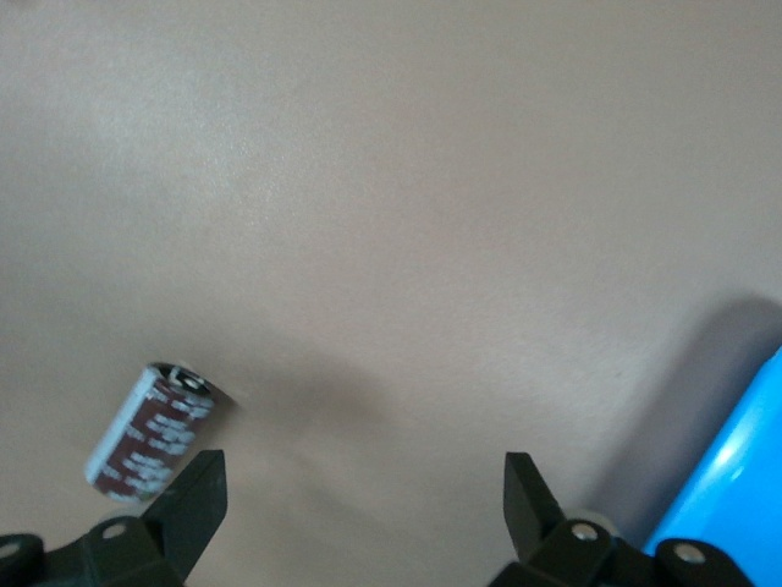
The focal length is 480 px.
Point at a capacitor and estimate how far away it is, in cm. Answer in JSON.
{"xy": [150, 434], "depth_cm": 17.3}
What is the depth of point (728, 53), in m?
0.228
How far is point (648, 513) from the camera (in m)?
0.226
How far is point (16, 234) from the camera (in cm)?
19.4
